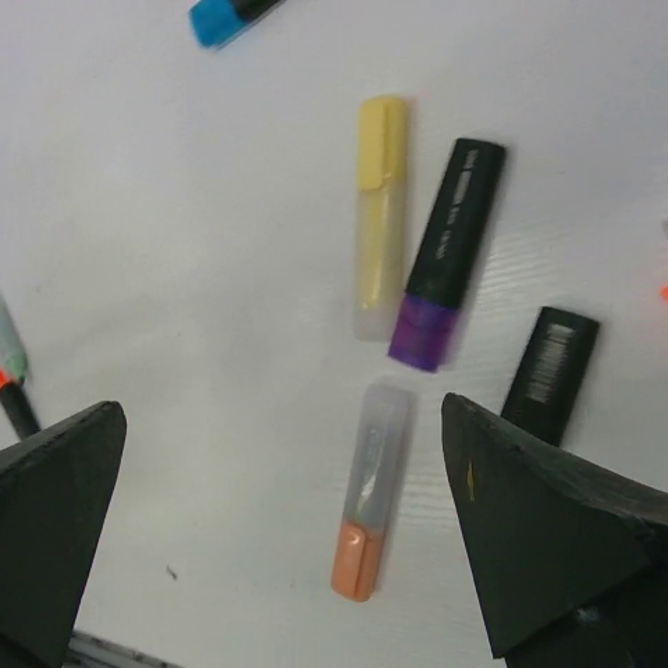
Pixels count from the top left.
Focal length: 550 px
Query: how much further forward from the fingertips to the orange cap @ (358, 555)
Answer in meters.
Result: Roughly 0.015 m ahead of the tips.
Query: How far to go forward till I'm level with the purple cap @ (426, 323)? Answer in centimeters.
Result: 8.5 cm more.
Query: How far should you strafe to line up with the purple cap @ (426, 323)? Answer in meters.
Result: Maybe 0.063 m to the right.
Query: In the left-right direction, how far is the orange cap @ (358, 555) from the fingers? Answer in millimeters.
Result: About 35 mm to the right, I think.
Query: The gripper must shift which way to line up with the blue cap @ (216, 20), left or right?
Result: Left, judging by the image.
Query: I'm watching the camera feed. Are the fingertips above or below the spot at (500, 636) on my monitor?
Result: The fingertips appear above the spot at (500, 636) in the 2D image.
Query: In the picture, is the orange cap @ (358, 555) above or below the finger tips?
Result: In the picture, the orange cap @ (358, 555) is below the finger tips.
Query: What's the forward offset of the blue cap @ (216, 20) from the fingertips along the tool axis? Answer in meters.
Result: Roughly 0.261 m ahead of the tips.
